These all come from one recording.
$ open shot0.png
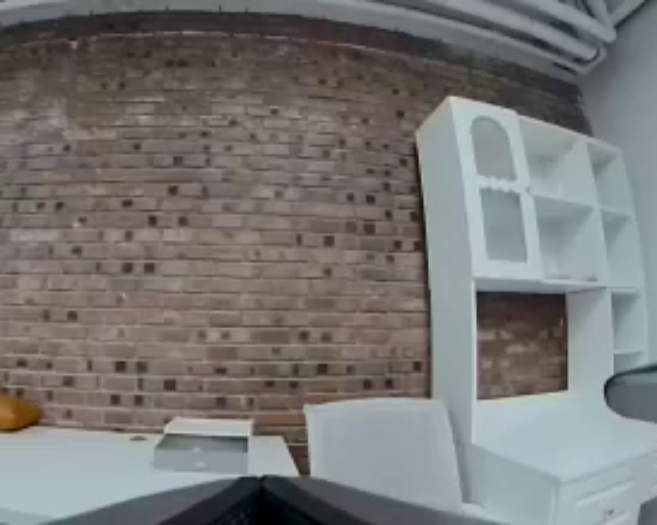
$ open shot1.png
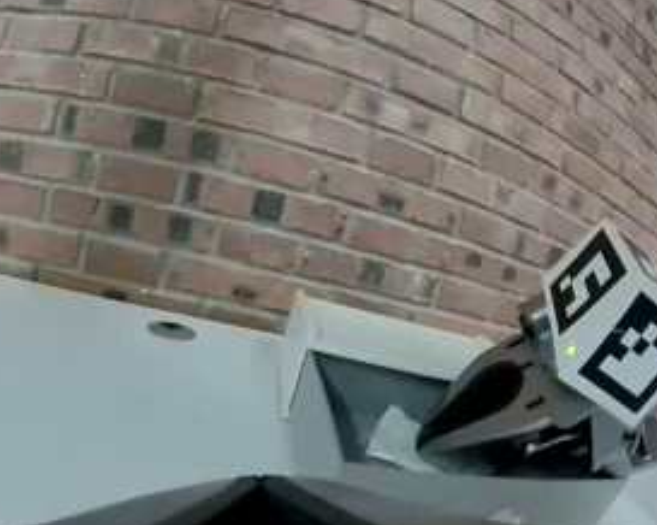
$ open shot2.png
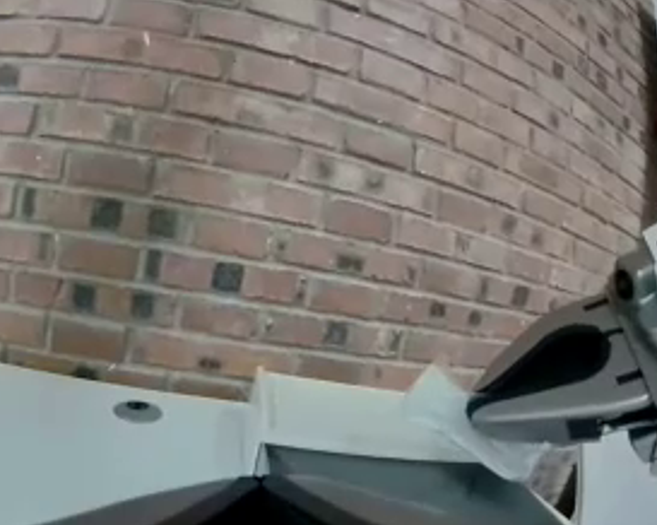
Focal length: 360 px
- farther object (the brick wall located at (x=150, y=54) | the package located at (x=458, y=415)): the brick wall
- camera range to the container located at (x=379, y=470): 29 centimetres
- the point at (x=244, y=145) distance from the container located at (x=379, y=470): 42 centimetres
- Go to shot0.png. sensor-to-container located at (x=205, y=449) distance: 82 centimetres
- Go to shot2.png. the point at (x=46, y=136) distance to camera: 39 centimetres
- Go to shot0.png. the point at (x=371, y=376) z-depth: 132 centimetres
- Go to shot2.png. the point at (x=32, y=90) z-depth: 38 centimetres
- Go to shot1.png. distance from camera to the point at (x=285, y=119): 48 centimetres
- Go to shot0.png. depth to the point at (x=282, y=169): 139 centimetres
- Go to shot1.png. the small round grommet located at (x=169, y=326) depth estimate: 41 centimetres
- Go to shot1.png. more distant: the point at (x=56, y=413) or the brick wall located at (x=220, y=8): the brick wall located at (x=220, y=8)
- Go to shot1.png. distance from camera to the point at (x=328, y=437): 18 centimetres
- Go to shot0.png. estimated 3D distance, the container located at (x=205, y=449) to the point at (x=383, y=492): 51 centimetres
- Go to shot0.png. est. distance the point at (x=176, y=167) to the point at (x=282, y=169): 40 centimetres
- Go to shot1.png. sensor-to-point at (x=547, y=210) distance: 64 centimetres
